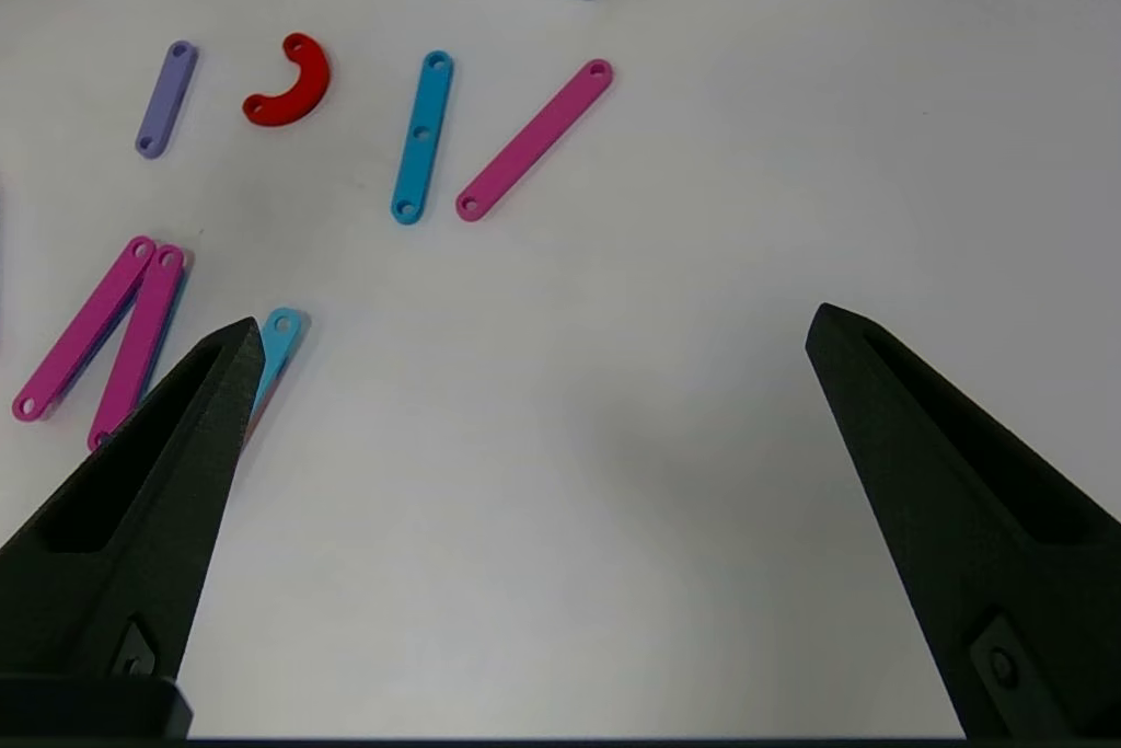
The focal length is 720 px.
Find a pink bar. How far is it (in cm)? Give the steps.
Location: (580, 92)
Endpoints: (461, 216), (608, 63)
Span in pixels = sqrt((608 - 461)^2 + (216 - 63)^2) = 212 px
True span ≈ 12.9 cm
Distance = focal length * true span / span in pixels = 720 * 12.9 / 212 = 43.8 cm
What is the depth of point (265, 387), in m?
0.393
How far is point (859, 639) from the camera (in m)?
0.320
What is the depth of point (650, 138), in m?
0.411
